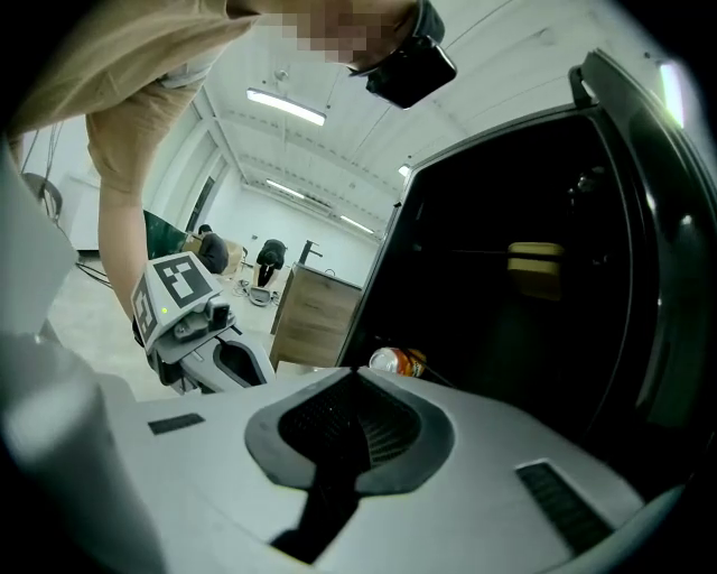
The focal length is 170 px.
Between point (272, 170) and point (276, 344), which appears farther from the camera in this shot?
point (272, 170)

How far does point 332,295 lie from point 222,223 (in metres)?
5.361

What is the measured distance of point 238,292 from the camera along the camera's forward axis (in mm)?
2481

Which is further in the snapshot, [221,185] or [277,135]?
[221,185]

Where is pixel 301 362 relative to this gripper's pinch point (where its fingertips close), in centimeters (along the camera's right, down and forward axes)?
(-40.1, 51.2, 103.6)

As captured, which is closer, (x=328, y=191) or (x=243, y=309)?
(x=243, y=309)

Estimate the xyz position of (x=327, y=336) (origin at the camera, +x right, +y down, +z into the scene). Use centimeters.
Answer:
(-20.7, 35.5, 113.0)

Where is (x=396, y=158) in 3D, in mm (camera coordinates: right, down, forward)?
(689, -2283, 2592)

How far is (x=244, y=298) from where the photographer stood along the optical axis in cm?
234.0

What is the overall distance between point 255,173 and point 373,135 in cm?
374.2

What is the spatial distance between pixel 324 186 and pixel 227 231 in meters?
3.301

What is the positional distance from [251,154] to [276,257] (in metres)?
3.238

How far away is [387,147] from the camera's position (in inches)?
94.26

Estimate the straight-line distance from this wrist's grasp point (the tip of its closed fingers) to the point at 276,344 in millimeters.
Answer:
1136

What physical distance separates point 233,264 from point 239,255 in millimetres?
229

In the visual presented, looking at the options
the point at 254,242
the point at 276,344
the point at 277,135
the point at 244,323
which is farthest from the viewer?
the point at 254,242

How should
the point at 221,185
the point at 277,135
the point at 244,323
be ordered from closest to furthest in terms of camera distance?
the point at 244,323, the point at 277,135, the point at 221,185

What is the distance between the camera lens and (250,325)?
1.678 meters

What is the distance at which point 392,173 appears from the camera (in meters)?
3.008

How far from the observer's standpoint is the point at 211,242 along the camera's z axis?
200.3cm

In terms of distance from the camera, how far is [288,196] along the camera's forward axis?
187.83 inches

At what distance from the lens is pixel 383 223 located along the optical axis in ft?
17.120

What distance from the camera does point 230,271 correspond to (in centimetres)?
314.2

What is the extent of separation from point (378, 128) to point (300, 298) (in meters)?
2.780

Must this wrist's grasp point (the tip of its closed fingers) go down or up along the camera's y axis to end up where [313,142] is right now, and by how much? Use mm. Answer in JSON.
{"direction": "up", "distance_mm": 2818}

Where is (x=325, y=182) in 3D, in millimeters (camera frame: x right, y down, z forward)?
(-851, -2732, 4030)
